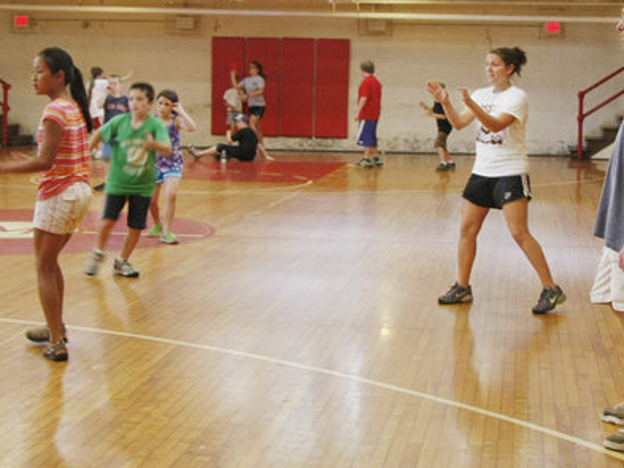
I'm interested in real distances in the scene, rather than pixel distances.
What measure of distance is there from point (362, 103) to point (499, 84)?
11788 mm

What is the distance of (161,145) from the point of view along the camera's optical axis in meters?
8.36

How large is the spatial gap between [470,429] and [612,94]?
738 inches

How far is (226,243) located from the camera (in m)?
11.0

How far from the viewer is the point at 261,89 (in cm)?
2098

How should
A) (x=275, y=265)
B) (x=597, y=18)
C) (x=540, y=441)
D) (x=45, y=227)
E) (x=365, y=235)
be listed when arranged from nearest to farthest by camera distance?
(x=540, y=441) → (x=45, y=227) → (x=275, y=265) → (x=365, y=235) → (x=597, y=18)

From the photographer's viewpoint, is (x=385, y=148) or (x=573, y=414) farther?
(x=385, y=148)

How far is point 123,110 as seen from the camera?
643 inches

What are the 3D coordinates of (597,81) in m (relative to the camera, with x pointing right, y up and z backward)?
(5.92, 3.16, -22.75)

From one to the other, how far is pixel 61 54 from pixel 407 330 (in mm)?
2921

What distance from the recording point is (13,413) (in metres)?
5.41

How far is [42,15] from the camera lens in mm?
23684

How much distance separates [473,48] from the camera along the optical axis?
23.0 m

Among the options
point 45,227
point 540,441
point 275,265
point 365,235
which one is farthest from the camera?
point 365,235

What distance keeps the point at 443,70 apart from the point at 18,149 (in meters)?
8.94

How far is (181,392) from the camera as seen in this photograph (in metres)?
5.85

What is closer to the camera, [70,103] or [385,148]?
[70,103]

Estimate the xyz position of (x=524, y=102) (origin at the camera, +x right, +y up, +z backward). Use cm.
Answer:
(146, 91, -754)

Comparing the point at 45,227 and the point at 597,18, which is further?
the point at 597,18

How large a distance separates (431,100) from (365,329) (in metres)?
16.0

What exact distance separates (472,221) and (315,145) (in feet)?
52.6

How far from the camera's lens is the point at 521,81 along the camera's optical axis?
899 inches

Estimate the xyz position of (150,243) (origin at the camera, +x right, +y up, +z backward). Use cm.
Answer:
(-159, -9, -1077)
